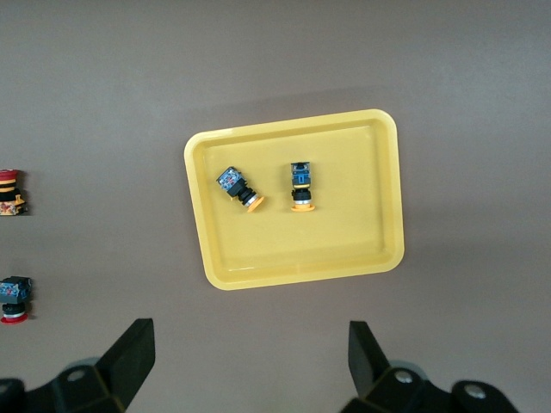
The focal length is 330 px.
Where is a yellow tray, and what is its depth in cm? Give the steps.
Position in the image: (383, 257)
Edges: (195, 214), (400, 187)
Size in pixels = sqrt((400 - 195)^2 + (214 - 187)^2) = 207 px
Actual size ≈ 33.2 cm
Depth = focal length * actual size / size in pixels = 330 * 33.2 / 207 = 52.9 cm
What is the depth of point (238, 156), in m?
0.55
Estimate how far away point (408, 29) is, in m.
0.51
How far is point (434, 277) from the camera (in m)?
0.58
